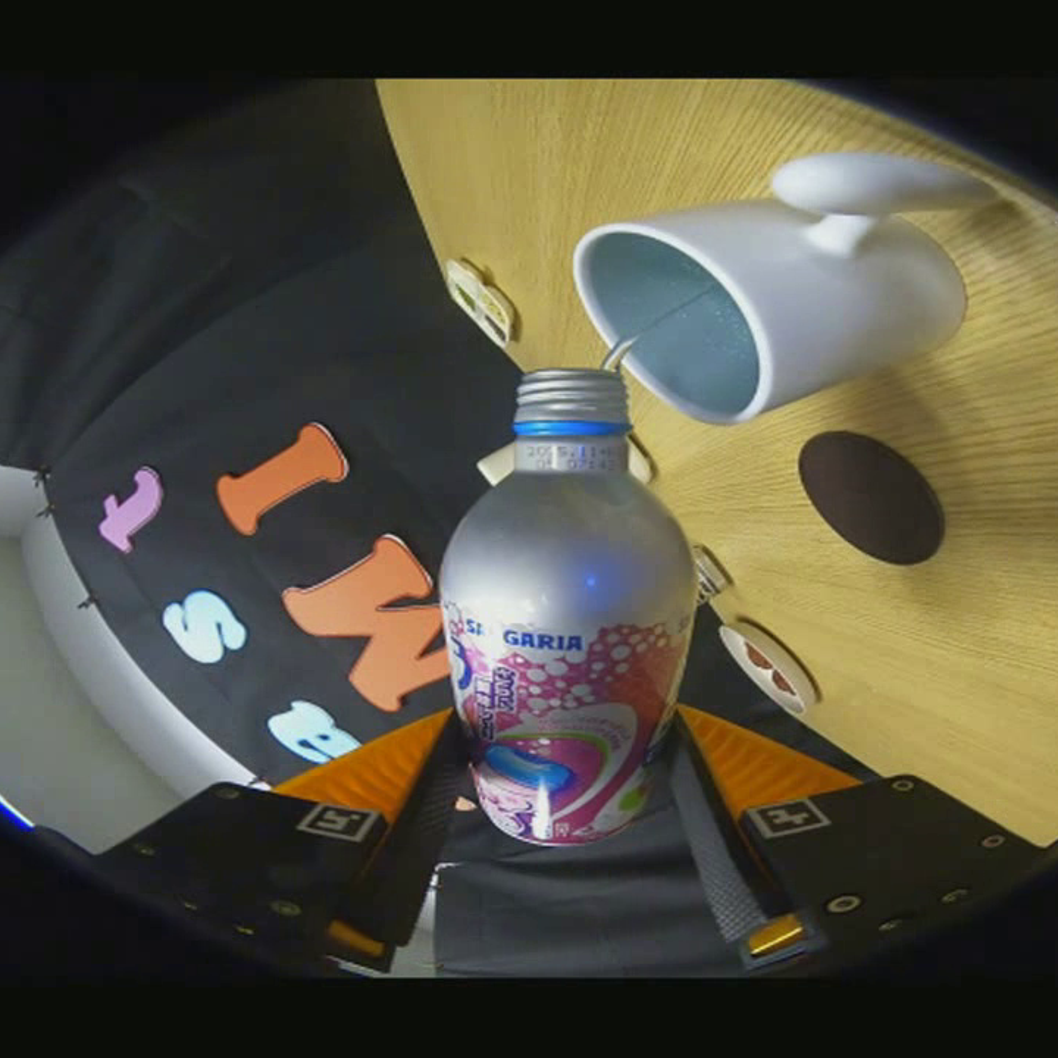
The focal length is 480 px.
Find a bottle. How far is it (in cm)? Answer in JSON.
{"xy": [567, 645], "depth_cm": 9.4}
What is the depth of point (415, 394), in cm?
65.4
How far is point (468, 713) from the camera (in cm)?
11.6
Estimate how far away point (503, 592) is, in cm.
9.5
